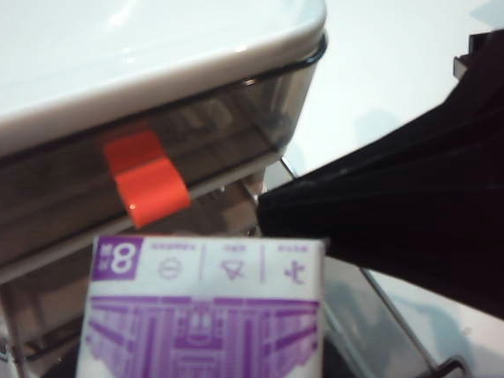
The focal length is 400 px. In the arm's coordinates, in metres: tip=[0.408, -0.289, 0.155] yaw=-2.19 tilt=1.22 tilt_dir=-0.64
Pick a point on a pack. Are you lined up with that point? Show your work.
Pack: pixel (201, 309)
Spot straight below the gripper: (209, 328)
Gap right in the image ≈ -0.002 m
Gap up in the image ≈ -0.005 m (measured in the arm's xy plane; from this camera angle, the point appears above the landing spot)
Image right, in the arm's axes = (cos(yaw), sin(yaw)) = (cos(-2.19), sin(-2.19)) = (-0.580, -0.814)
Image up, in the arm's axes = (-sin(yaw), cos(yaw)) = (0.814, -0.580)
Move = gap right × image right + gap up × image up = -0.002 × (-0.580, -0.814) + (-0.005) × (0.814, -0.580) = (-0.003, 0.005) m
Target = tip + move = (0.408, -0.289) + (-0.003, 0.005) = (0.405, -0.284) m
Length of the move = √((-0.003)² + 0.005²) = 0.006 m
Lined up (within 0.02 m)? 0.006 < 0.02, so yes
